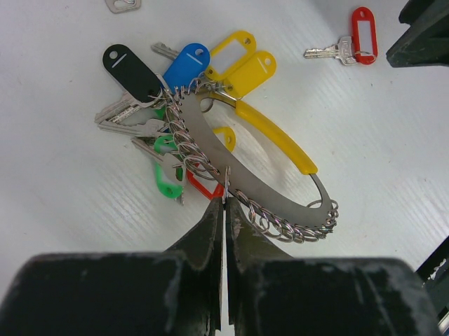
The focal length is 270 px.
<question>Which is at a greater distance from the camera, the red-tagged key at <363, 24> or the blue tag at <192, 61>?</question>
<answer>the red-tagged key</answer>
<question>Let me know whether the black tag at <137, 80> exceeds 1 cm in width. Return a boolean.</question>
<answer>true</answer>
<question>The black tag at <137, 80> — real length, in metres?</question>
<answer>about 0.046 m</answer>
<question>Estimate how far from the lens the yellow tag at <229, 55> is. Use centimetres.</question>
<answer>about 21.1 cm</answer>
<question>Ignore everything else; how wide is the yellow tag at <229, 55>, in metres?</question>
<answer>about 0.023 m</answer>
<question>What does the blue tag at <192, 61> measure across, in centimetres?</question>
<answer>about 1.9 cm</answer>
